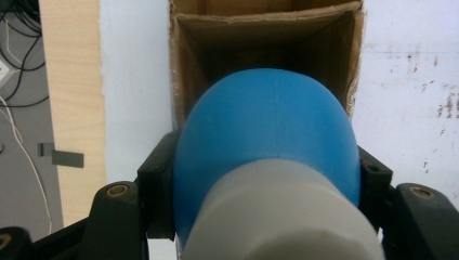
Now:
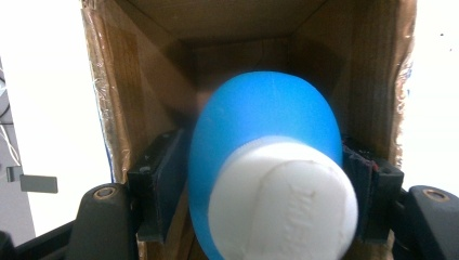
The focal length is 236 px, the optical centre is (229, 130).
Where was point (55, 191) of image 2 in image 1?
[82, 165]
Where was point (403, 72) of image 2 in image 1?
[351, 88]
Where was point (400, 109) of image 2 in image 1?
[348, 110]
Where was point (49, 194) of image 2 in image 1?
[76, 168]
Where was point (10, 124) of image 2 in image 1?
[47, 106]
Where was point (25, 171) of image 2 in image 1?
[56, 148]
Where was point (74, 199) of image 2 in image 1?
[97, 174]
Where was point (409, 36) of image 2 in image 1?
[355, 68]
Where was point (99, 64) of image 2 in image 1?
[175, 71]
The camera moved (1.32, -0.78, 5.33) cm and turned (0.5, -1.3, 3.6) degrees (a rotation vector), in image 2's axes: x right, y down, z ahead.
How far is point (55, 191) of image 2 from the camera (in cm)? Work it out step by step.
In image 1: (82, 165)
Lens distortion: small
Corrected for the turn = (82, 165) rotated by (-0.5, 1.3, -3.6) degrees = (92, 176)
Parallax in x = 92 - 55 = 37 px
Pixels from centre = 92 - 229 = -137 px
Depth = (focal length * move right - pixels from centre * move ahead) / parallax = (236 * 1.32 - (-137) * 5.33) / 37 = (311.52 - (-730.21)) / 37 = 1041.73 / 37 = 28.2 cm
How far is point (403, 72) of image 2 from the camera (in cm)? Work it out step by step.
In image 1: (351, 88)
Lens distortion: small
Corrected for the turn = (351, 88) rotated by (-0.5, 1.3, -3.6) degrees = (355, 82)
Parallax in x = 355 - 403 = -48 px
Pixels from centre = 355 - 229 = 126 px
Depth = (focal length * move right - pixels from centre * move ahead) / parallax = (236 * 1.32 - 126 * 5.33) / (-48) = (311.52 - 671.58) / (-48) = -360.06 / (-48) = 7.5 cm
